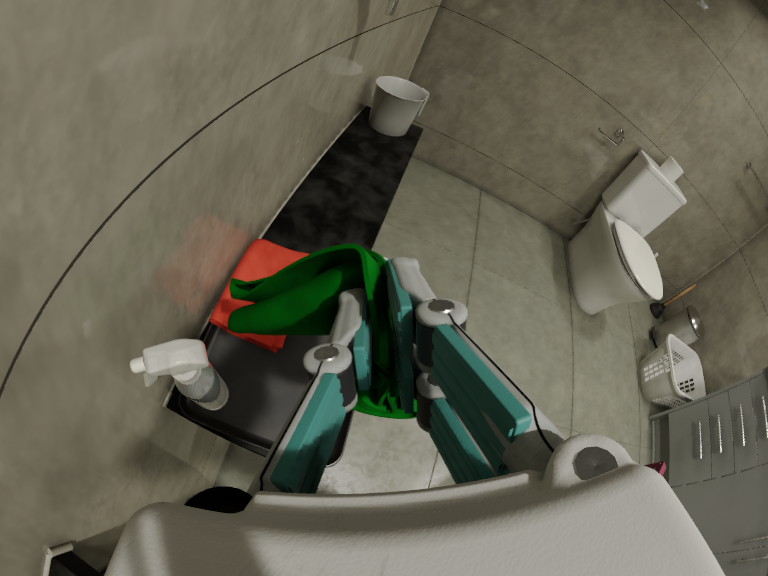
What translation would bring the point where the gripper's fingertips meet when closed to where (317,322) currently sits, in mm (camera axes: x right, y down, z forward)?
(-35, 4, 42)

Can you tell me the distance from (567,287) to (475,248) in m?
0.630

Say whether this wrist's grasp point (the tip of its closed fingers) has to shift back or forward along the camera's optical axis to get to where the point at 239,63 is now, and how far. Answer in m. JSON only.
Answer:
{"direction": "forward", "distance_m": 0.076}

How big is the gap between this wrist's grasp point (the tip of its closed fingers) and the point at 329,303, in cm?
3.7

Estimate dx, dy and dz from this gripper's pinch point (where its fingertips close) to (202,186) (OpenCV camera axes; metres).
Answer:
(-0.168, -0.109, 0.124)

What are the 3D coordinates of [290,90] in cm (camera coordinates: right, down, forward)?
(-11.4, -24.2, 32.8)

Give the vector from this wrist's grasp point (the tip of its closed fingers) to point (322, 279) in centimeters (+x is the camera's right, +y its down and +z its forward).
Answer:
(-2.9, -1.9, 2.6)

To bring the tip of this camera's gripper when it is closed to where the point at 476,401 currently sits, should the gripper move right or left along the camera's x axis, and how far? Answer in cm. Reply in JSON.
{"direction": "right", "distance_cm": 2.1}

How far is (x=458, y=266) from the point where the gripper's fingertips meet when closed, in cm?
133.5

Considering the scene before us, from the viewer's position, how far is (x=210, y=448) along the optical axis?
59.7 centimetres

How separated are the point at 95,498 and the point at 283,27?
1.664 ft

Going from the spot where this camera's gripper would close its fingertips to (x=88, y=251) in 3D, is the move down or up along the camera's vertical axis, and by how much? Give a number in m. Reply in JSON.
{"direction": "up", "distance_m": 0.038}

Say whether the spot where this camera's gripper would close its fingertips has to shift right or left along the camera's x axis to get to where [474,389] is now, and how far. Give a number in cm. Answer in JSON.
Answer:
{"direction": "right", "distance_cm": 2.0}

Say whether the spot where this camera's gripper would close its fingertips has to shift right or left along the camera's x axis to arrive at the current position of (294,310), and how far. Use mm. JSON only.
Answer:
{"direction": "left", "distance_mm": 48}

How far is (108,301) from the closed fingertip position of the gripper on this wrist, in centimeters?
20.9

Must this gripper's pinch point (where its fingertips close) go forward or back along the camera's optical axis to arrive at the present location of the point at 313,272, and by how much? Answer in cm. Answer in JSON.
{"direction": "forward", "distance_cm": 4.7}

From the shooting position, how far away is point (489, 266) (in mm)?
1480

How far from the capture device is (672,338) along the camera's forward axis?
1359mm

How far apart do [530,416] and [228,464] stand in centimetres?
100.3

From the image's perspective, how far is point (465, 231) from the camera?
1.552 metres
